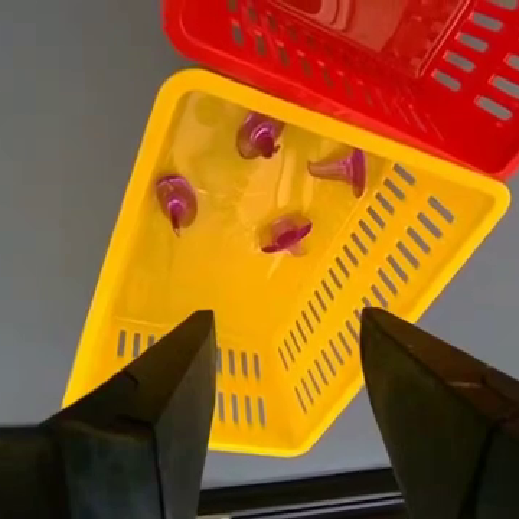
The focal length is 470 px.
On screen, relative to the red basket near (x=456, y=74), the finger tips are lower.
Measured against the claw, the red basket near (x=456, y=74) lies right.
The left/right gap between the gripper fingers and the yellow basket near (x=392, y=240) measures 4.9 centimeters right.
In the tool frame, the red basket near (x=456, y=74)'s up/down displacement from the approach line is 5.8 centimeters up.
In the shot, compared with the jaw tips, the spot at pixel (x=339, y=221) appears higher.
